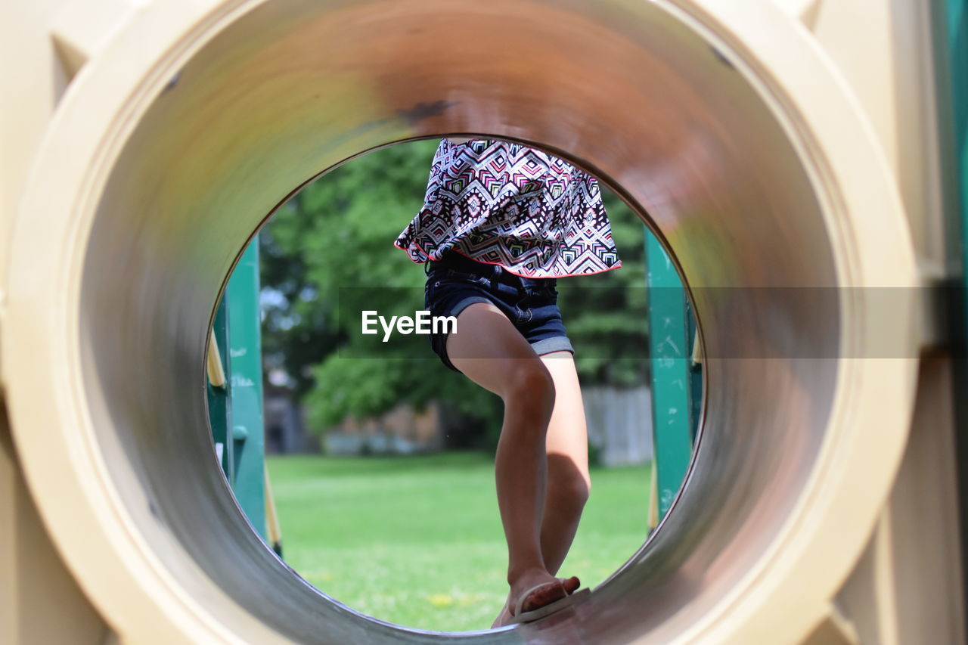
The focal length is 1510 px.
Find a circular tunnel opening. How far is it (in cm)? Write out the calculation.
Position in the image: (422, 407)
Edge pixels: (275, 213), (584, 585)
Apparent size = sqrt((584 - 275)^2 + (585 - 213)^2) = 484 px
True size ≈ 73.0 cm
Depth = focal length * true size / apparent size = 1510 * 73.0 / 484 = 227.7 cm
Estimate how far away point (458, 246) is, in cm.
58.4
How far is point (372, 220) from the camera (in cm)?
226.7
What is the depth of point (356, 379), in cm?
244.8
